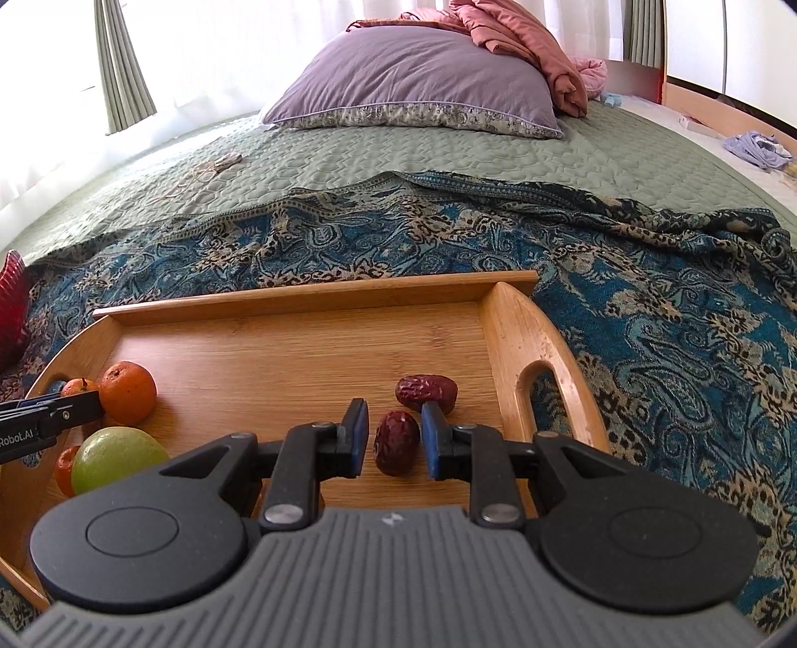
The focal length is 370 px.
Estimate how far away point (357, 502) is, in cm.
15.5
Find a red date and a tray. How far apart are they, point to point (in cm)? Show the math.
Red date: pixel (396, 442), depth ≈ 15.9 cm
Tray: pixel (512, 323), depth ≈ 20.7 cm
Difference in the image plane ≈ 8.5 cm
Depth difference = 20.7 − 15.9 = 4.8 cm
Distance = √(difference in the image plane² + depth difference²) = √(8.5² + 4.8²) = 9.8 cm
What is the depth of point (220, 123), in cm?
127.3
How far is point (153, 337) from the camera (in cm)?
25.6
